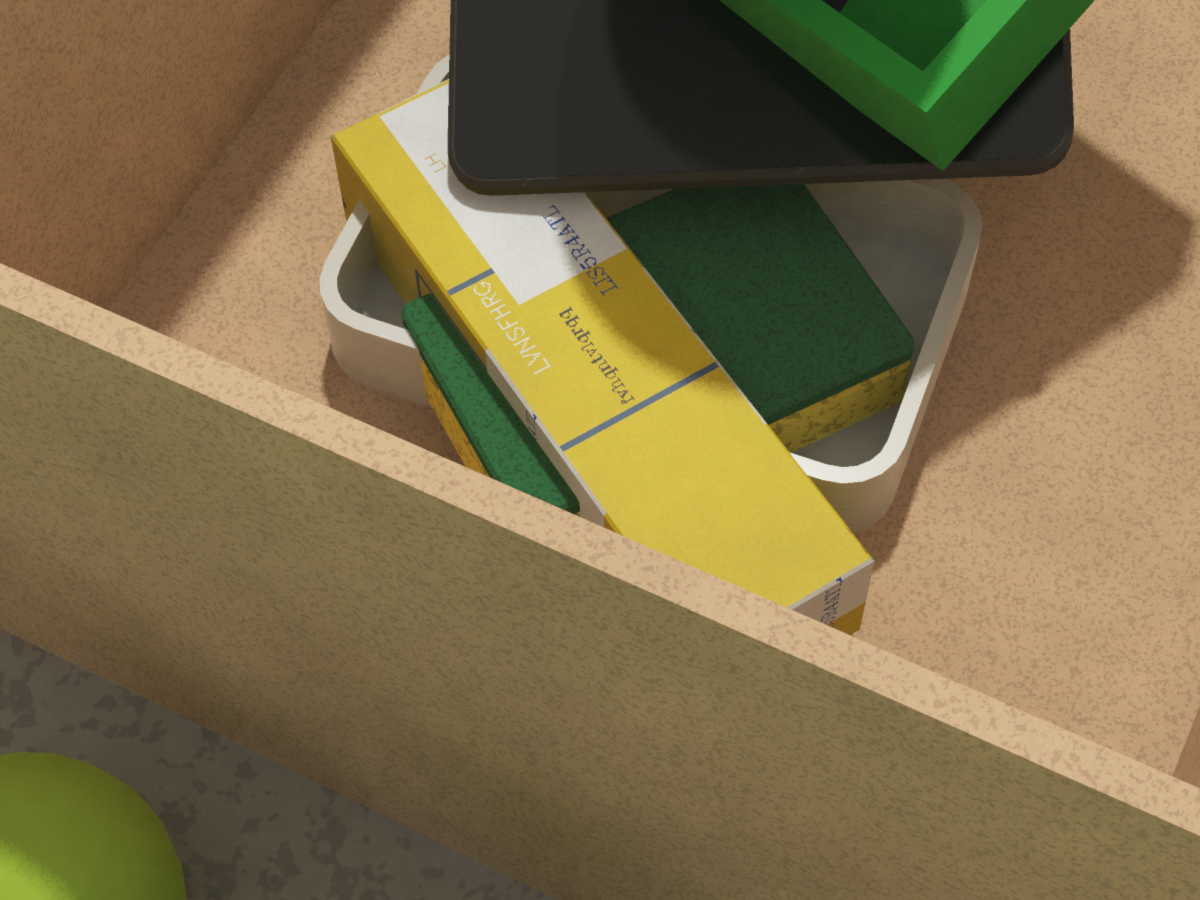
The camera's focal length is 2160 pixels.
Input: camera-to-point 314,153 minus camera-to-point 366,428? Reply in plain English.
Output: With point 366,428 set to zero depth, point 314,153 sits at 9.4 in.
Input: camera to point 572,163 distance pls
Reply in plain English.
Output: Looking through the camera, point 572,163 is about 20.3 in away.
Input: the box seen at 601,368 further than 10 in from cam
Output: Yes.
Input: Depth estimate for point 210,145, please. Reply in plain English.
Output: From where the picture was taken, point 210,145 is about 22.5 in away.
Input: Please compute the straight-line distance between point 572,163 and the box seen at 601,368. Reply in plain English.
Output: The actual distance between point 572,163 and the box seen at 601,368 is close to 2.1 in.
